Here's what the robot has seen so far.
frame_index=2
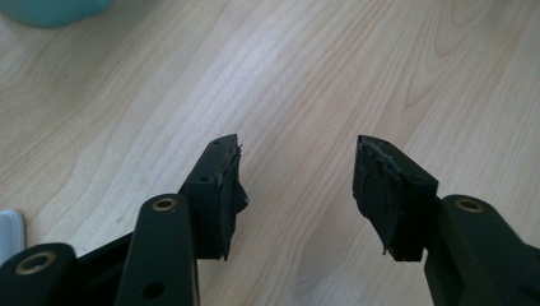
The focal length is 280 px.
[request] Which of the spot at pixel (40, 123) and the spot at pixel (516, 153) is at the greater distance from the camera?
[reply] the spot at pixel (516, 153)
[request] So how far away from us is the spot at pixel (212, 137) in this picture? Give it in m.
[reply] 0.148 metres
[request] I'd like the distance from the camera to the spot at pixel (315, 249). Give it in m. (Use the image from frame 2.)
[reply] 0.146 metres
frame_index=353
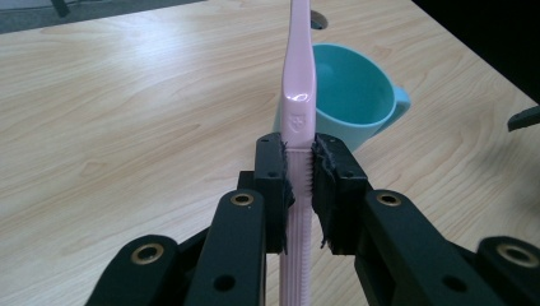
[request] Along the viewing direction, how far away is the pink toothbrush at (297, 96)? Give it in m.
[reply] 0.095 metres
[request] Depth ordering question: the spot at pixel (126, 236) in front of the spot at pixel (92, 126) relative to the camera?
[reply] yes
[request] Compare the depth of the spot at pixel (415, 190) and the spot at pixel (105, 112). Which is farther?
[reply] the spot at pixel (415, 190)
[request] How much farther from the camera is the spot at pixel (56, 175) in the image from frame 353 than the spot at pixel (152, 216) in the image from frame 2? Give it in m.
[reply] 0.157 metres
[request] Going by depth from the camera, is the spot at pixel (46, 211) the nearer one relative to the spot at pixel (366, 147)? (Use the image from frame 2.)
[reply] no
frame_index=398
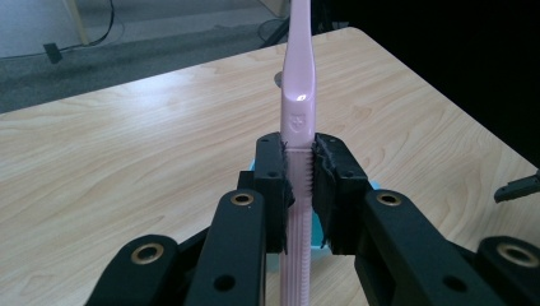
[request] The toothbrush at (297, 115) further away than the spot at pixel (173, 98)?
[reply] no
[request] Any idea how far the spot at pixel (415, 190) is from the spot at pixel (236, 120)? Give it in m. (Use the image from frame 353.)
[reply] 0.210 metres
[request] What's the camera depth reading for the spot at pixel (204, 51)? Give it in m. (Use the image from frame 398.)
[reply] 1.424 metres
